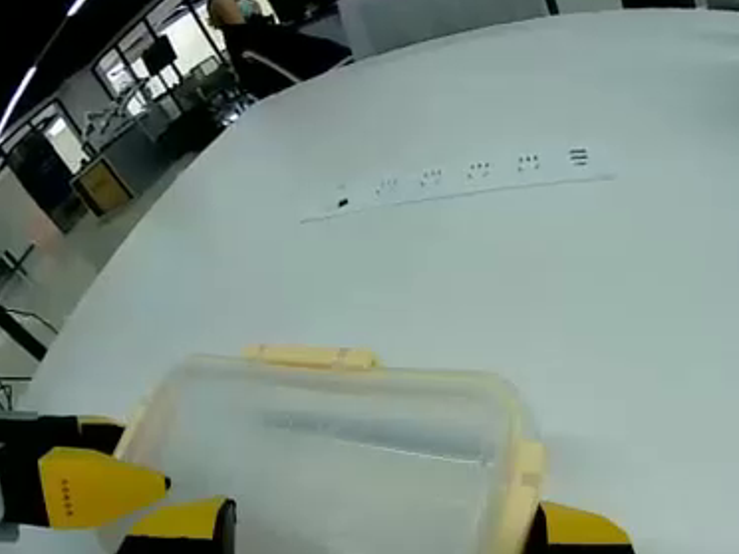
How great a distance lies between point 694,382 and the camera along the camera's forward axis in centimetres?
14.3

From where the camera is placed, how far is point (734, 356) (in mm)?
139

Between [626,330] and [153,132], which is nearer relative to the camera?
[626,330]

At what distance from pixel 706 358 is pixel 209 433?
0.775 ft

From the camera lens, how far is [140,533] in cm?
7.3

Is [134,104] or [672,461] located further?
[134,104]

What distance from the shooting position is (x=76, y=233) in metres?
4.600

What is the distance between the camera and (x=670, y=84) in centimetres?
32.1

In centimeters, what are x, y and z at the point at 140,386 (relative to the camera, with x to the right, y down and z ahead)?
(-20.2, 9.3, 31.8)

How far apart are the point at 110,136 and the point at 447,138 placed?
5484 mm

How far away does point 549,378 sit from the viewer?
7.15 inches

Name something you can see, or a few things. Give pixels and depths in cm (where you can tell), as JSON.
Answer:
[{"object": "white power strip", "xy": [461, 179], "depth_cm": 33.0}, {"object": "container", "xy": [332, 499]}]

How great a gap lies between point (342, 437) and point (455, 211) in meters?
0.196

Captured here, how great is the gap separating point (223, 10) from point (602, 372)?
218.6cm

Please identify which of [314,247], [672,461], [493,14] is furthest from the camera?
[493,14]

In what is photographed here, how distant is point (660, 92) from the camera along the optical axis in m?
0.316

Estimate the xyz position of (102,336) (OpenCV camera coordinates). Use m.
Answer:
(-0.324, 0.067, 0.428)

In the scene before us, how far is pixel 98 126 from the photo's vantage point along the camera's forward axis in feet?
14.218
